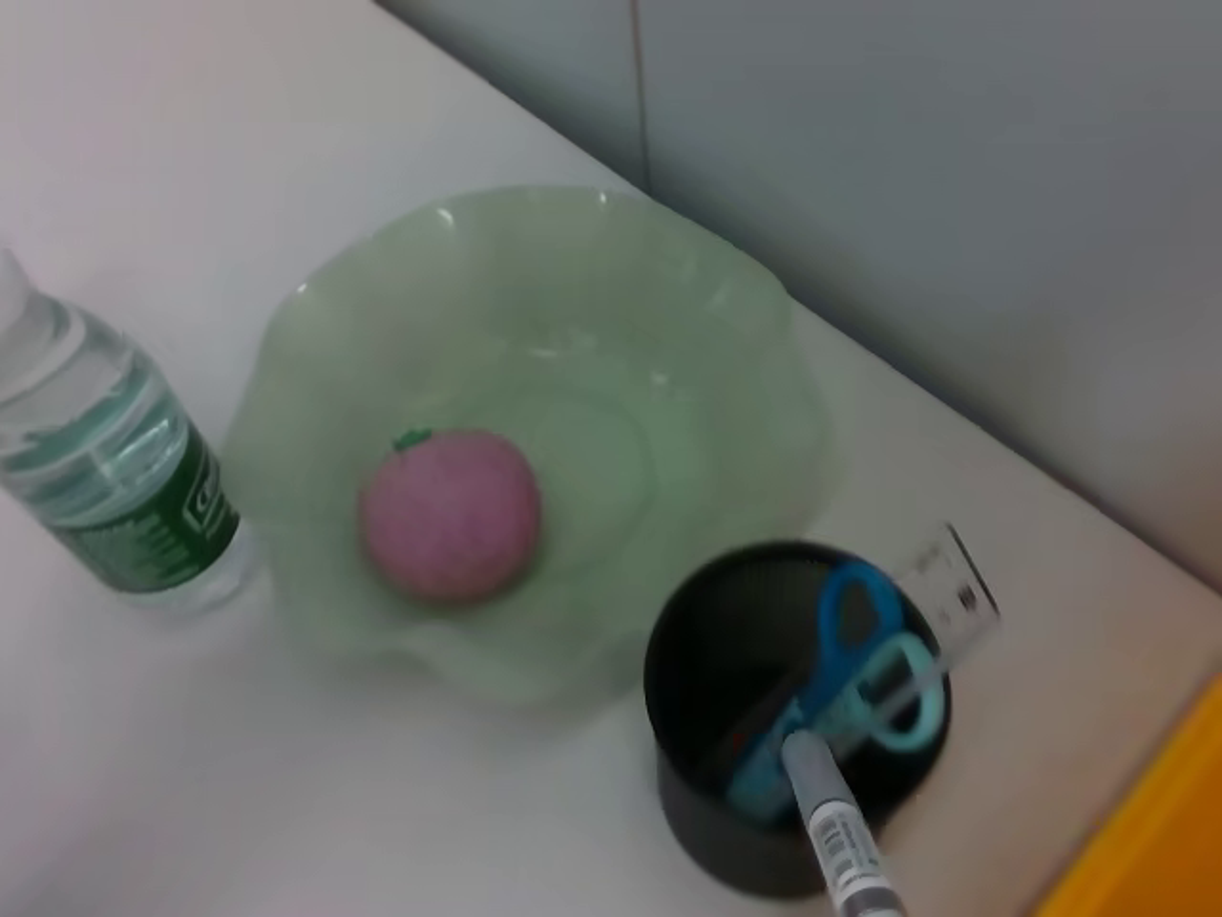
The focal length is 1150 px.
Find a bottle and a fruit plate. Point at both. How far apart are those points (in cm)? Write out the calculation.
Bottle: at (104, 457), depth: about 36.2 cm
Fruit plate: at (579, 323), depth: about 49.4 cm
Difference across the image: about 15.3 cm
Depth difference = 49.4 - 36.2 = 13.2 cm
Straight-line distance = sqrt(difference across the image^2 + depth difference^2) = sqrt(15.3^2 + 13.2^2) = 20.2 cm
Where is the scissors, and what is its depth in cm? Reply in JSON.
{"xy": [829, 705], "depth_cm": 33.6}
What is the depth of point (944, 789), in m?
0.402
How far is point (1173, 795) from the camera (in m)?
0.384
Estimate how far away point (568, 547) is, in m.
0.452
